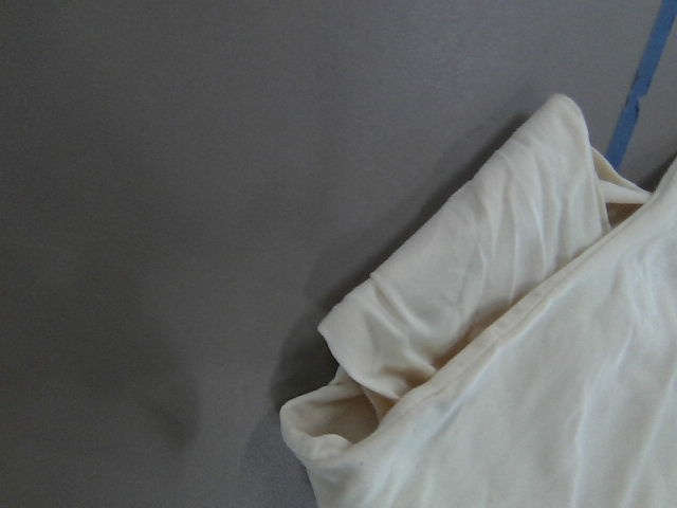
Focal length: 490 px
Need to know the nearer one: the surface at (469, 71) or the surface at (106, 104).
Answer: The surface at (106, 104)
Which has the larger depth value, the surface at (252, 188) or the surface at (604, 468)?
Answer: The surface at (604, 468)
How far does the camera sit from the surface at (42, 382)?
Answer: 15.0 centimetres
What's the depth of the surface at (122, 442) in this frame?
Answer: 15.8 centimetres
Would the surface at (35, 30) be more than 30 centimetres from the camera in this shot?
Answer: Nope
